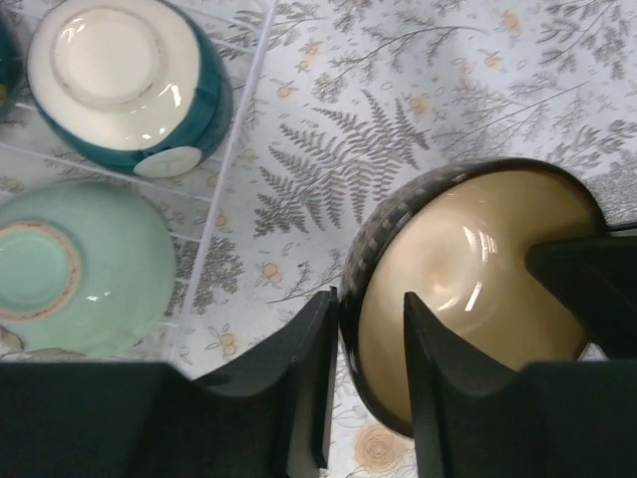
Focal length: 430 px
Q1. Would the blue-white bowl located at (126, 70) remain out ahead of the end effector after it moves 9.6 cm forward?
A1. yes

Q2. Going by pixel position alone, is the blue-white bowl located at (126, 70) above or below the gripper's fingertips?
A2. above

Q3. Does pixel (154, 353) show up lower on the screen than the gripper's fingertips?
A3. yes

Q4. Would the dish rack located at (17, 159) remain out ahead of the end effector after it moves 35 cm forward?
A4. no

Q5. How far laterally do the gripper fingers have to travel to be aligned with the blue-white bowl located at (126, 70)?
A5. left 135 mm

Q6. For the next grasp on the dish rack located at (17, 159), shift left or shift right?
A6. left

